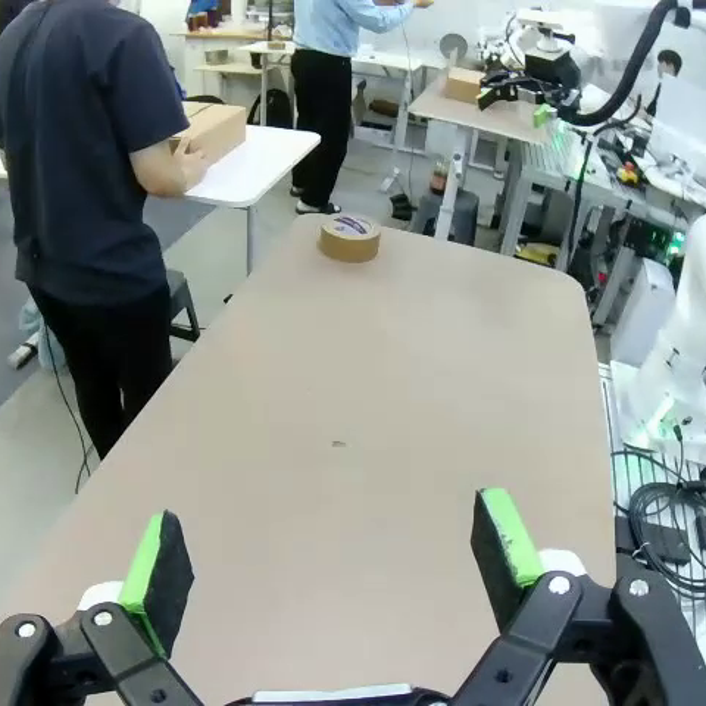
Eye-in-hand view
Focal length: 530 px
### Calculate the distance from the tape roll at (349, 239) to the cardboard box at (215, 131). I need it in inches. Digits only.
23.2

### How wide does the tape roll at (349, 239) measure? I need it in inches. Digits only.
4.2

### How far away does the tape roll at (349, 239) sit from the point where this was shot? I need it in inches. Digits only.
36.1

